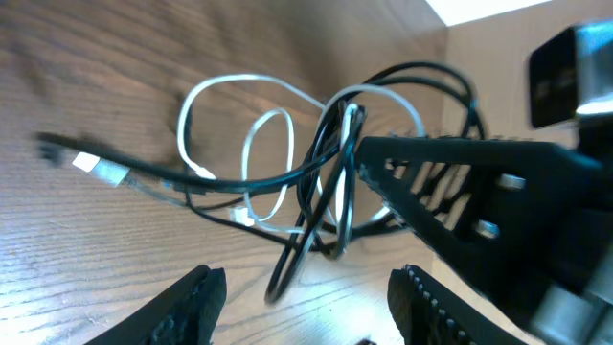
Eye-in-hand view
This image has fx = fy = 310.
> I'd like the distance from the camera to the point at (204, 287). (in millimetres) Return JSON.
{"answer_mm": 85}
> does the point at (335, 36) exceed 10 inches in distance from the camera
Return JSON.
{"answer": true}
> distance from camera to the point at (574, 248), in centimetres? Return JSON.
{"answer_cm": 10.0}
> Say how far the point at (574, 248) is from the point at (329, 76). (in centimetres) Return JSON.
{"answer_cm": 40.5}
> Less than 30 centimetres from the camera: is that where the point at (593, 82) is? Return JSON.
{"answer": true}
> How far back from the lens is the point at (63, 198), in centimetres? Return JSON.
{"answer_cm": 22.7}
